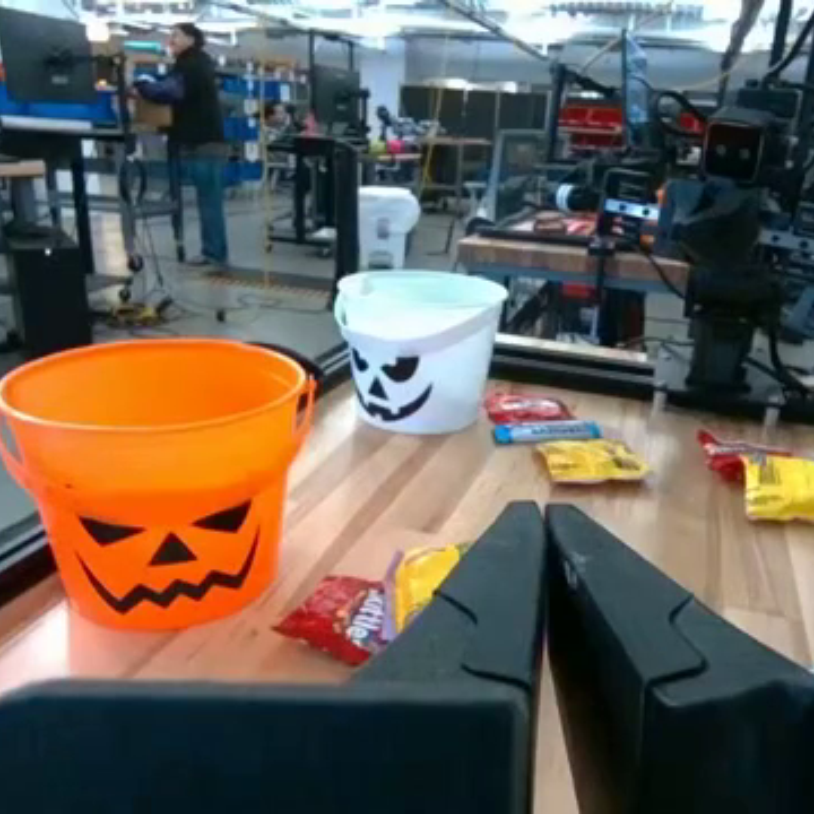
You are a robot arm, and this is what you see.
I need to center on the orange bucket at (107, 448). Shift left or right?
left
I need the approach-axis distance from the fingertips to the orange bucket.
7.6 in
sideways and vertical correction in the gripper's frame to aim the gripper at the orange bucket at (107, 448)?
left: 6.8 in, down: 2.6 in
